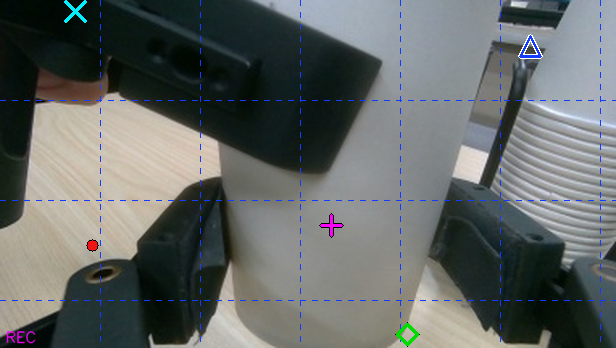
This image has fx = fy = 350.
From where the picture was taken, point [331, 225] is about 6.7 centimetres away.
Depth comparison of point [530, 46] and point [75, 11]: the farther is point [530, 46].
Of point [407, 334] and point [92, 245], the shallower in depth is point [407, 334].
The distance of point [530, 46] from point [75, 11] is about 166.0 centimetres.
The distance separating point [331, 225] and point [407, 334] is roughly 14.7 centimetres.
